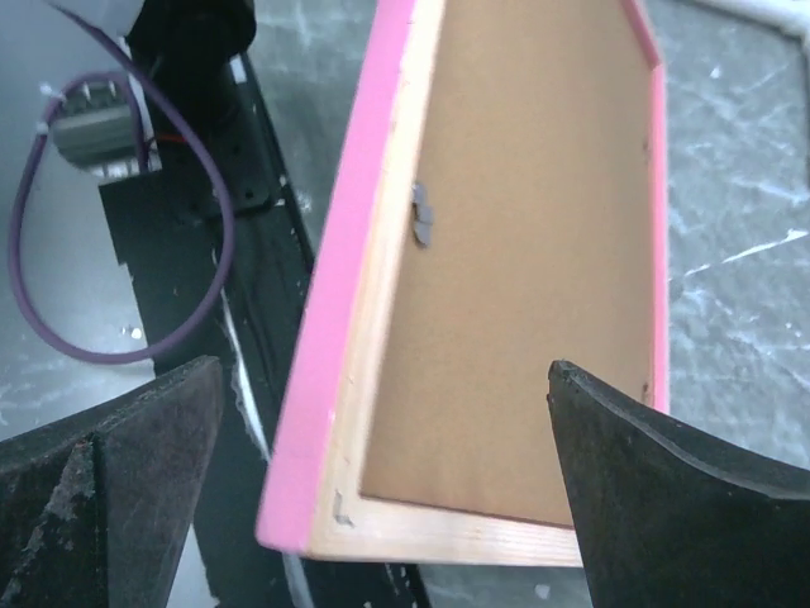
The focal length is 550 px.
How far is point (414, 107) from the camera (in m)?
0.19
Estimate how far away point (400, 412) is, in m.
0.17
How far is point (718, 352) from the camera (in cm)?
44.0
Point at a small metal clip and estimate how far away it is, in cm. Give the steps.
Position in the image: (423, 212)
Endpoints: (421, 183), (425, 247)
Span in pixels = √((425 − 421)² + (247 − 183)²) = 64 px
True span ≈ 2.2 cm
Depth = focal length × true span / span in pixels = 550 × 2.2 / 64 = 18.9 cm
